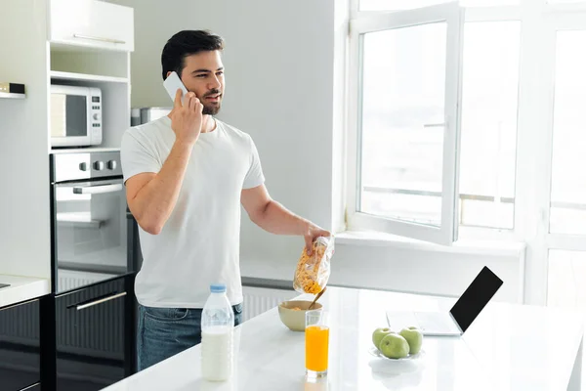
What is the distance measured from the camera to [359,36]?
12.2ft

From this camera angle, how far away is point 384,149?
3.61 m

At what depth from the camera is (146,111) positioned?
3506mm

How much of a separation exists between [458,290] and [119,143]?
1.72 meters

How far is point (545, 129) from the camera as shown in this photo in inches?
135

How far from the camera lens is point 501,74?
139 inches

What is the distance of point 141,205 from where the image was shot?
2096mm

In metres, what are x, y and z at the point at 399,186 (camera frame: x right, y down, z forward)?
(0.51, -0.04, 3.56)

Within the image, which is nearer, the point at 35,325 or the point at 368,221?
the point at 35,325

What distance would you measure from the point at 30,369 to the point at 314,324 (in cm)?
175

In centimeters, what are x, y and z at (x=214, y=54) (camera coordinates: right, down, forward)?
(-25, -44, 233)

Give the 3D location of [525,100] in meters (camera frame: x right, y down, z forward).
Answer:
(1.09, -0.45, 3.48)

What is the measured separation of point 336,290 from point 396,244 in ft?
3.38

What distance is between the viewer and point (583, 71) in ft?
11.1

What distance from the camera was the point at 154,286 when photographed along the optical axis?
7.32 feet

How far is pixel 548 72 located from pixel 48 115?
221cm

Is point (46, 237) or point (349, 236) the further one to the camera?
point (349, 236)

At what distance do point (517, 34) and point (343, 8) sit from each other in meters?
0.85

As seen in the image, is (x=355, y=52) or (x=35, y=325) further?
(x=355, y=52)

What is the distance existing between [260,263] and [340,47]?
3.83 feet

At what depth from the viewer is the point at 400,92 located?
11.4 ft
